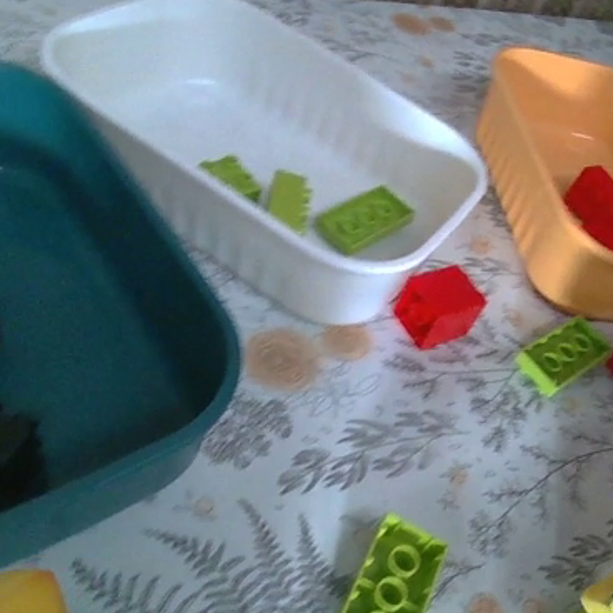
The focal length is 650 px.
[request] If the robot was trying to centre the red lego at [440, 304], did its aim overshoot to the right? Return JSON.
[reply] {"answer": "no"}
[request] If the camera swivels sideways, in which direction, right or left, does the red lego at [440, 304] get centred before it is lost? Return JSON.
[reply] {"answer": "right"}
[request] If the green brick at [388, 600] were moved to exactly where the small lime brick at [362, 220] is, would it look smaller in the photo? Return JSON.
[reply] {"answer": "yes"}
